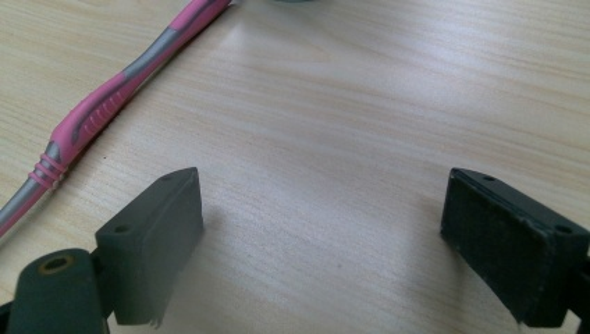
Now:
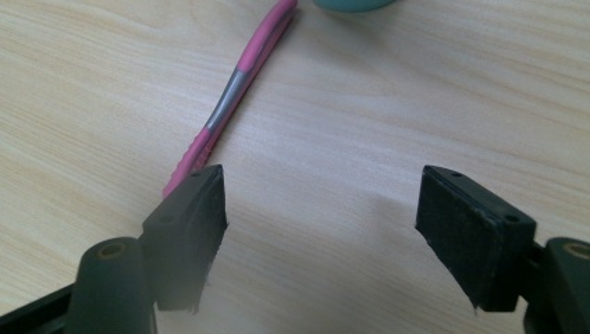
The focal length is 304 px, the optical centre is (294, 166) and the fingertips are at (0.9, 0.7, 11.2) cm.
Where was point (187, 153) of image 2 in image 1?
[86, 98]
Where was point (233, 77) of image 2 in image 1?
[164, 33]
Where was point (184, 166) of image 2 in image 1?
[78, 111]
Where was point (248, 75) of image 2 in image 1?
[181, 34]
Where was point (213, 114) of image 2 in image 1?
[136, 61]
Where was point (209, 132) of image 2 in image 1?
[125, 78]
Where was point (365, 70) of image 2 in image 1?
[299, 42]
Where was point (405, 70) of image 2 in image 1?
[339, 43]
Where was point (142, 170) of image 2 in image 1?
[39, 123]
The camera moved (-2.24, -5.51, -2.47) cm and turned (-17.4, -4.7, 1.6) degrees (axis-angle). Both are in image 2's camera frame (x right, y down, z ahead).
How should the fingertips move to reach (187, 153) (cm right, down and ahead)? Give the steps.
In image 1: (86, 98)
Lens distortion: small
Without the rotation = (86, 98) rotated by (17.4, 4.7, -1.6) degrees = (96, 4)
Disparity in y = 4 - 153 = -149 px
Pixels from centre = 4 - 166 = -162 px
Depth = (focal length * move down - pixels from centre * move ahead) / disparity = (304 * (-5.51) - (-162) * (-2.47)) / (-149) = (-1675.04 - 400.14) / (-149) = -2075.18 / (-149) = 13.9 cm
Right of the camera = (x - centre x) * depth / focal length = (187 - 294) * 13.9 / 304 = -4.9 cm
Down from the camera = (y - centre y) * depth / focal length = (153 - 166) * 13.9 / 304 = -0.6 cm
From the fingertips = (right, down, depth) - fingertips = (-4.9, -0.6, 13.9) - (0.9, 0.7, 11.2) = (-5.8, -1.3, 2.7) cm
Would the fingertips close on that exact spot? no
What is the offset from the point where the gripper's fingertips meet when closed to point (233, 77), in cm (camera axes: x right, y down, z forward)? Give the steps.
In image 1: (164, 33)
Lens distortion: small
Without the rotation = (164, 33) rotated by (17.4, 4.7, -1.6) degrees = (164, -86)
Disparity in y = -86 - 77 = -163 px
Pixels from centre = -86 - 166 = -252 px
Depth = (focal length * move down - pixels from centre * move ahead) / disparity = (304 * (-5.51) - (-252) * (-2.47)) / (-163) = (-1675.04 - 622.44) / (-163) = -2297.48 / (-163) = 14.1 cm
Right of the camera = (x - centre x) * depth / focal length = (233 - 294) * 14.1 / 304 = -2.8 cm
Down from the camera = (y - centre y) * depth / focal length = (77 - 166) * 14.1 / 304 = -4.1 cm
From the fingertips = (right, down, depth) - fingertips = (-2.8, -4.1, 14.1) - (0.9, 0.7, 11.2) = (-3.7, -4.8, 2.9) cm
Would the fingertips close on that exact spot? no
